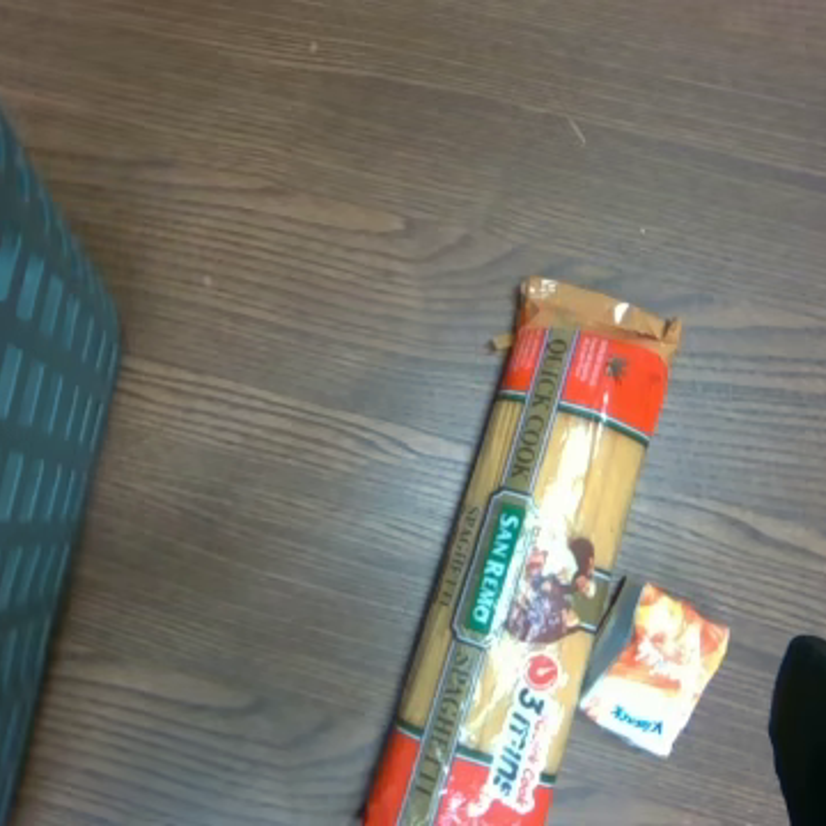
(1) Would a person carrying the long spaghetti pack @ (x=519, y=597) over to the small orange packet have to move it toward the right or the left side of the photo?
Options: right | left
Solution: right
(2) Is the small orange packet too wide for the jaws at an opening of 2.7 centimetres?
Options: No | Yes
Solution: Yes
